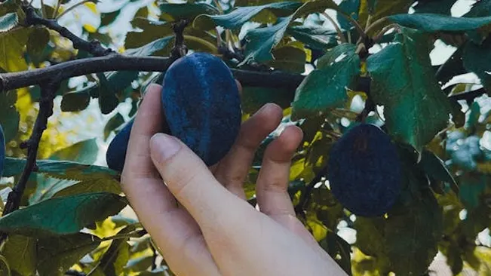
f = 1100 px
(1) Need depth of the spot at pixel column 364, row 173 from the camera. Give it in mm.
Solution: 746 mm
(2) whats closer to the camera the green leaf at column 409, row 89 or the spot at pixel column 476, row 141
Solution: the green leaf at column 409, row 89
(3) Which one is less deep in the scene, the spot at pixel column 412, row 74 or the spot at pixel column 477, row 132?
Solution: the spot at pixel column 412, row 74
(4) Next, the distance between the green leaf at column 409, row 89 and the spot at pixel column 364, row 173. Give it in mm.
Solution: 144 mm
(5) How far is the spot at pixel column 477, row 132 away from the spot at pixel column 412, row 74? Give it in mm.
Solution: 193 mm
